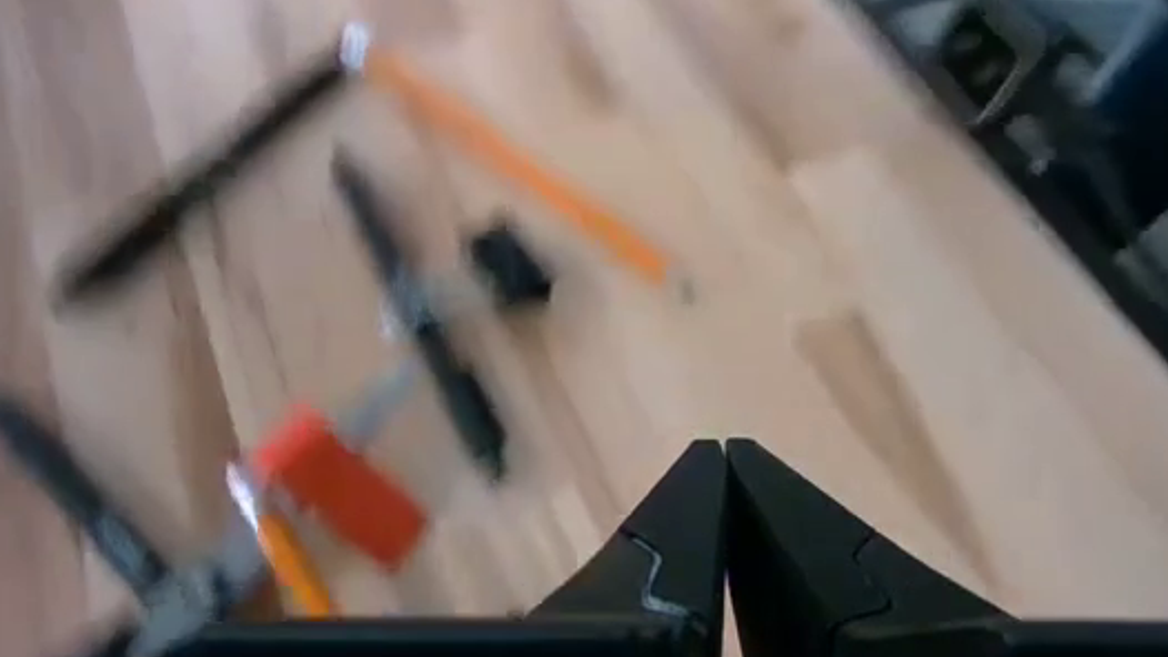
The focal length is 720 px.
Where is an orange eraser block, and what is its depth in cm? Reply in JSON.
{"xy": [334, 482], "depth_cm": 19.7}
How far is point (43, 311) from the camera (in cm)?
23.0
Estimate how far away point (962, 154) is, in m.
0.325
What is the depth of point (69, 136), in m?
0.263
